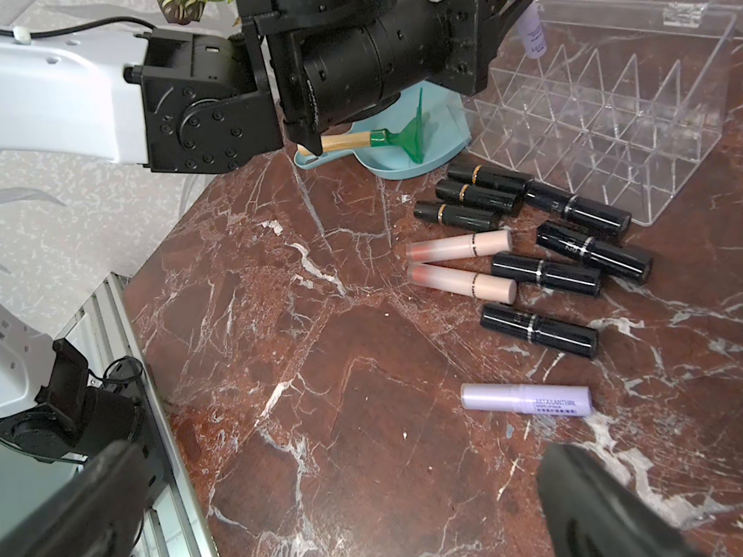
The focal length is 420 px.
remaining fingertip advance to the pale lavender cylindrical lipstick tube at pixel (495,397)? 14.8 cm
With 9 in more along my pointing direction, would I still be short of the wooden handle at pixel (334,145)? yes
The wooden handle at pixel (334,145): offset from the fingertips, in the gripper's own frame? left: 0.9 cm / down: 5.6 cm / forward: 41.3 cm
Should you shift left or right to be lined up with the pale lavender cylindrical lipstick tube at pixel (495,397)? right
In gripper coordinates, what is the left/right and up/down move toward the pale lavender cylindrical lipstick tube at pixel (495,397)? right: 10.7 cm / down: 14.5 cm
